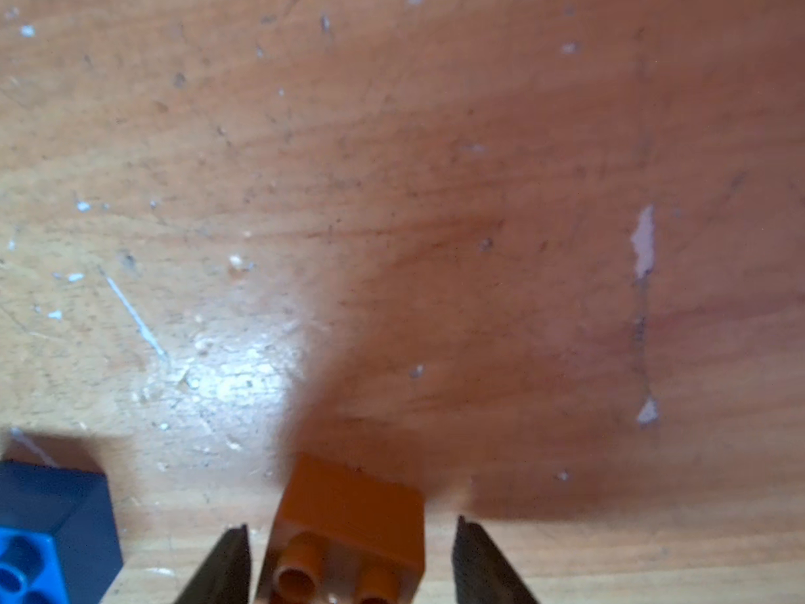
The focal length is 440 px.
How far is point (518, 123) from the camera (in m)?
0.078
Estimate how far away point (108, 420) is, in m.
0.111
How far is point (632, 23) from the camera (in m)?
0.071
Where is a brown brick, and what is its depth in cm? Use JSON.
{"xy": [342, 570], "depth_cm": 8.8}
